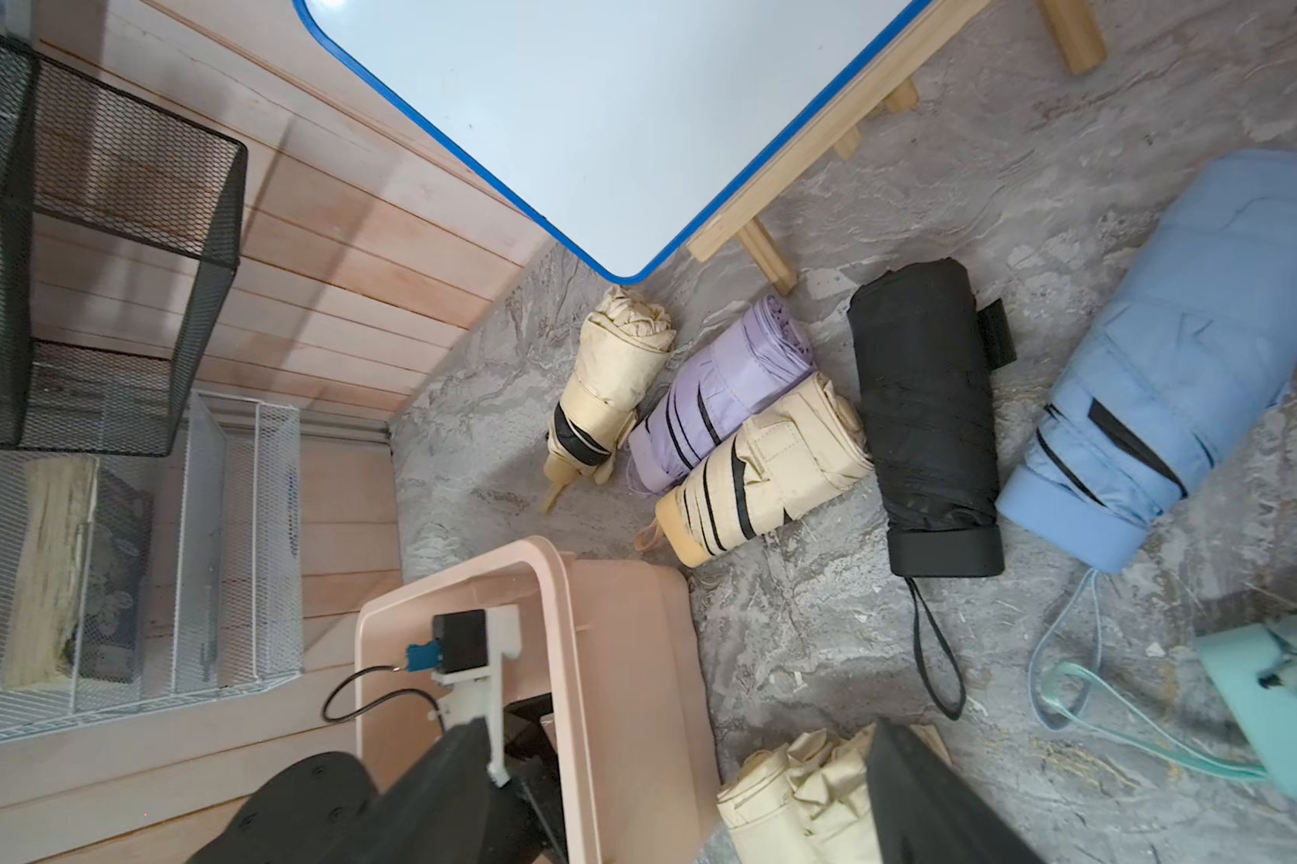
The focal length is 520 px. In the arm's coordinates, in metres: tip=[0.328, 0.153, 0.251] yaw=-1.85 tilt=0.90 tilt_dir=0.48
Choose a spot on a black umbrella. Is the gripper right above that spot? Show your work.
Black umbrella: pixel (926, 418)
Where the gripper would land: (983, 611)
Gap right in the picture ≈ -0.013 m
Gap up in the picture ≈ 0.093 m
Picture right, in the arm's axes = (cos(yaw), sin(yaw)) = (cos(-1.85), sin(-1.85)) = (-0.276, -0.961)
Picture up, in the arm's axes = (-sin(yaw), cos(yaw)) = (0.961, -0.276)
Move = gap right × picture right + gap up × picture up = -0.013 × (-0.276, -0.961) + 0.093 × (0.961, -0.276) = (0.093, -0.013) m
Goal = tip + move = (0.328, 0.153) + (0.093, -0.013) = (0.421, 0.140) m
Distance to move = √(0.093² + (-0.013)²) = 0.094 m
Lined up (within 0.02 m)? 0.094 ≥ 0.02, so no
